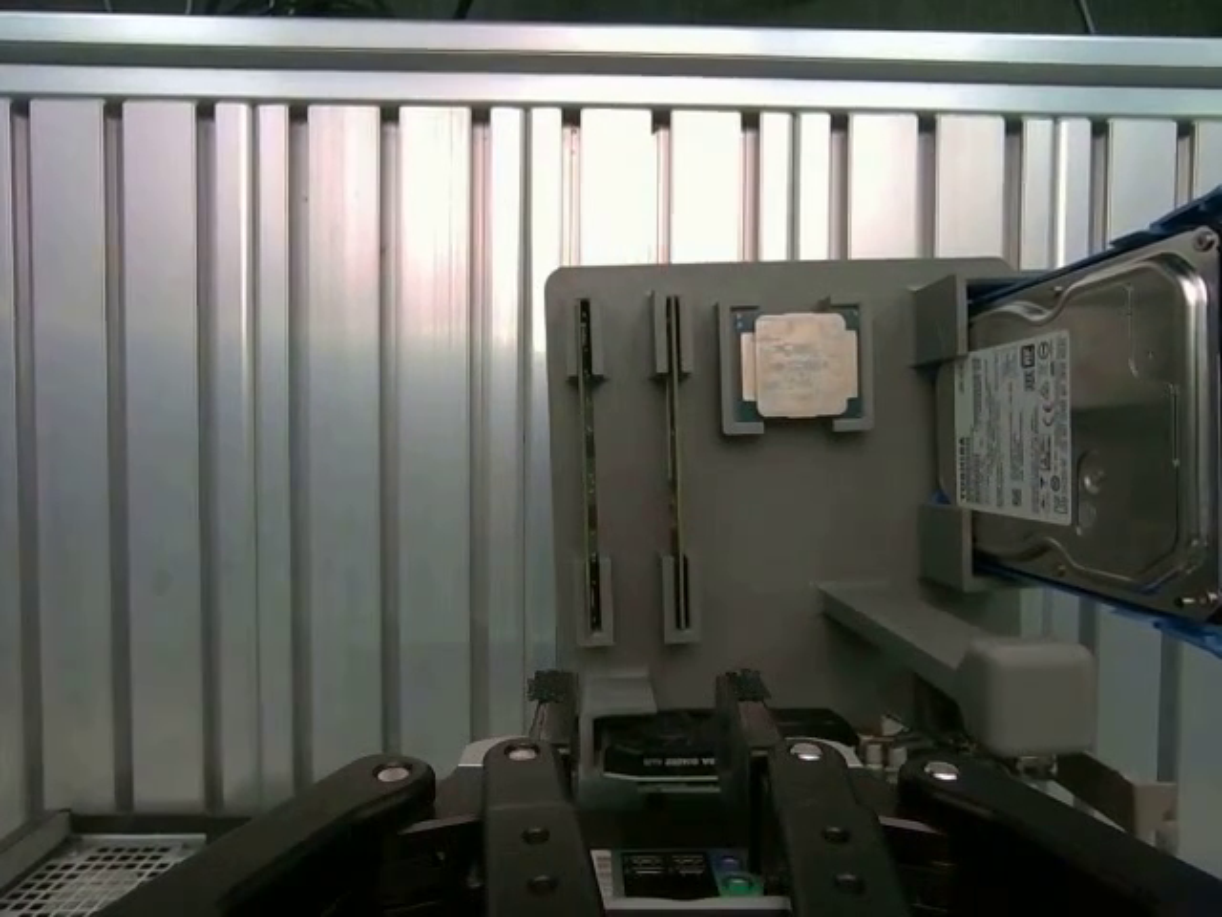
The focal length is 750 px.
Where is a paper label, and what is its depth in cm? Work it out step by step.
Pixel: (1014, 425)
Edges: (1009, 344), (1009, 516)
Apparent size = 516 - 344 = 172 px
True size ≈ 6.1 cm
Depth = focal length · true size / apparent size = 750 · 6.1 / 172 = 26.6 cm
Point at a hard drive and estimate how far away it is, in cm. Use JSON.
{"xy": [1125, 384], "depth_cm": 20.9}
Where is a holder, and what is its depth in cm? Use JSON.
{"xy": [804, 516], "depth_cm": 32.8}
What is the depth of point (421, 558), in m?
0.334
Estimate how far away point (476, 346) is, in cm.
33.4
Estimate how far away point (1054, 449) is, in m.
0.242
